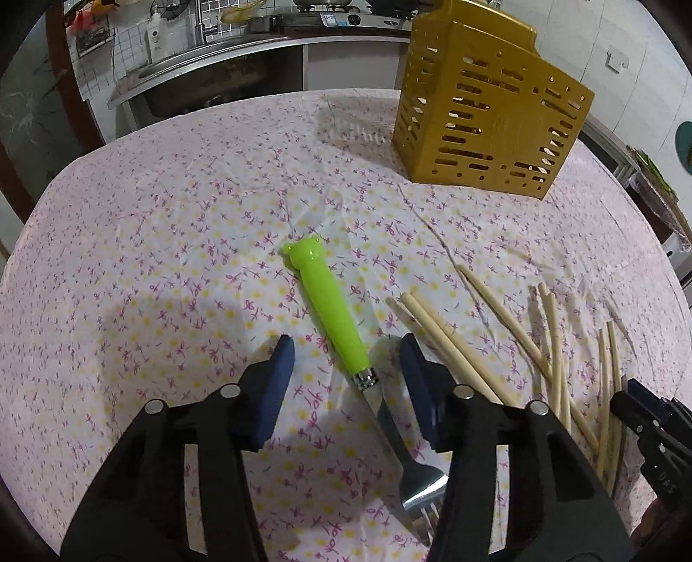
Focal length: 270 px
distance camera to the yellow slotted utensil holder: 143 mm.
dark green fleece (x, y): No dark green fleece in this image.
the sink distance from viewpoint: 571 mm.
